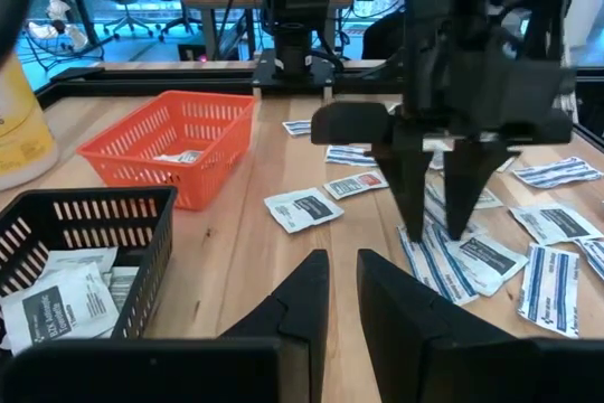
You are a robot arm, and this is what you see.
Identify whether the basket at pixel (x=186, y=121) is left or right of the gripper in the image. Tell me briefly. left
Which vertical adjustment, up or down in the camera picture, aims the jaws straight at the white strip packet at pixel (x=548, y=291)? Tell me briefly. Down from the camera's view.
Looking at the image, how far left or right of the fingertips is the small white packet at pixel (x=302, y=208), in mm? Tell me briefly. Just about 19 mm left.
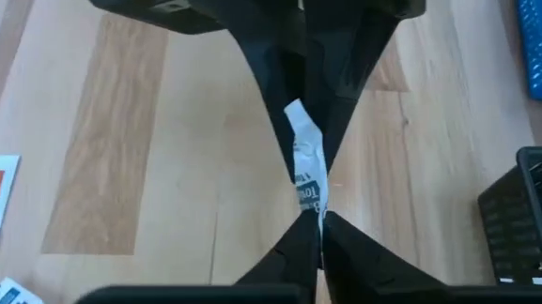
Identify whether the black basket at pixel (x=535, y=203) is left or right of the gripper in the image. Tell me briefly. right
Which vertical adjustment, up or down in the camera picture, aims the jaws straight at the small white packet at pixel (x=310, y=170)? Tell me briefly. Up from the camera's view.
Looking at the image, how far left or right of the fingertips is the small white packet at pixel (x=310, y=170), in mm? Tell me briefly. Just about 3 mm left.
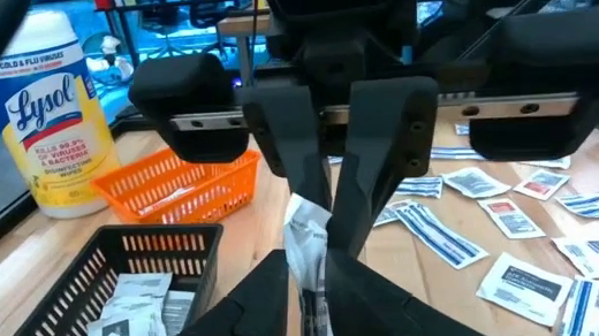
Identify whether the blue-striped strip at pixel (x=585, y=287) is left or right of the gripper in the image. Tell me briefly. right
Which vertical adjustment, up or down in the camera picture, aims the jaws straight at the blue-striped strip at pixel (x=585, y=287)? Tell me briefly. Down from the camera's view.
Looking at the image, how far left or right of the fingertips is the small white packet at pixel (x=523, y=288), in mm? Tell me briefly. Just about 185 mm right.
